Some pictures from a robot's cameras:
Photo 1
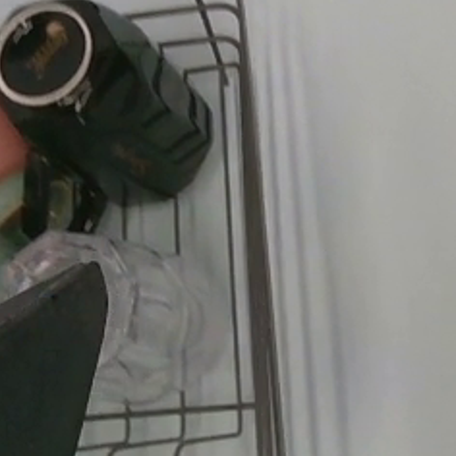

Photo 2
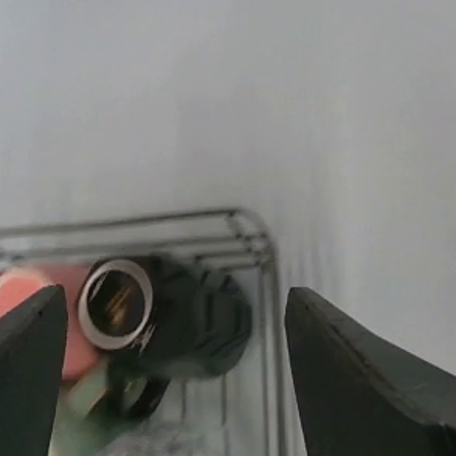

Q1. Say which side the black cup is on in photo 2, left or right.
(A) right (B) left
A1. (B) left

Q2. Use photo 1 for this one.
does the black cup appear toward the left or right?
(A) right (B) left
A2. (B) left

